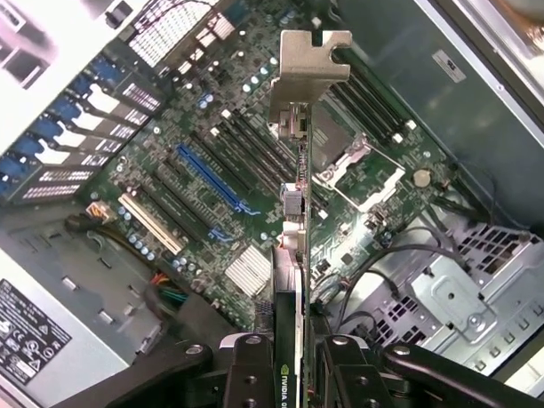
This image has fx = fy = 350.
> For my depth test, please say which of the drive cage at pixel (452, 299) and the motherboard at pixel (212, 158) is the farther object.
The motherboard.
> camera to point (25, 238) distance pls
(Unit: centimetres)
27.1 cm.
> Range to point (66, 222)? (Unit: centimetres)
32.6 cm.
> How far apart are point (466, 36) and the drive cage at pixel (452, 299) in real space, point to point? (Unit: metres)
0.224 m.
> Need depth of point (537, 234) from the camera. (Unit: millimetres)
349 mm.
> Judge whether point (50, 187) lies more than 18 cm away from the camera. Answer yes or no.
Yes.
